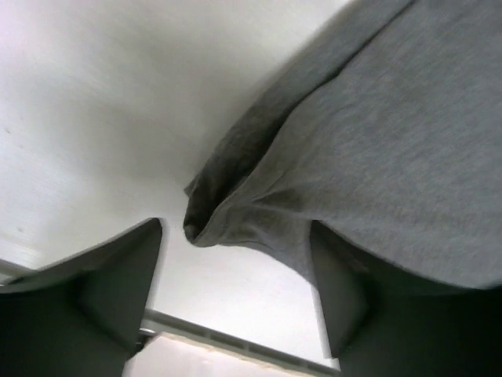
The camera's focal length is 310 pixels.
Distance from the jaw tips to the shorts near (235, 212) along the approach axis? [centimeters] 1.8 centimeters
